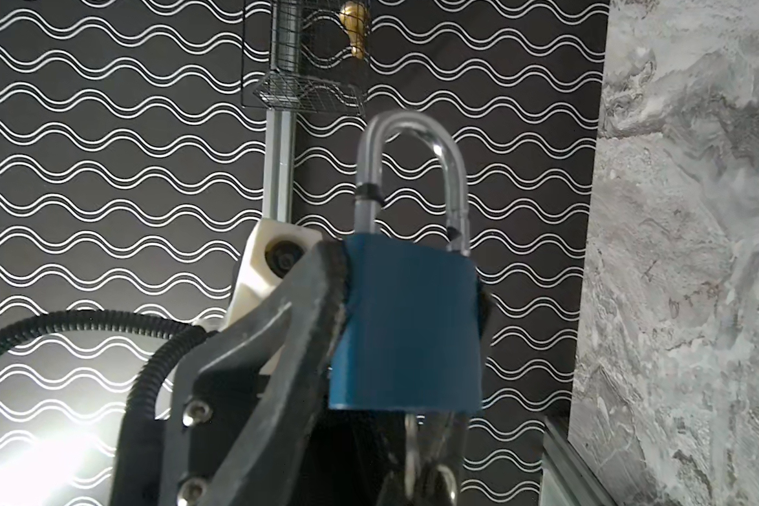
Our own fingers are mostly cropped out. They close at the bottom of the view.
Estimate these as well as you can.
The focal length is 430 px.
- in the cam frame, jaws up or down toward the blue padlock at pixel x=406, y=361
Tell me briefly.
- Direction: up.
- From the fingertips, how far forward (along the gripper axis) is the blue padlock at pixel x=406, y=361? Round it. Tell me briefly.
- 1 cm in the pointing direction.
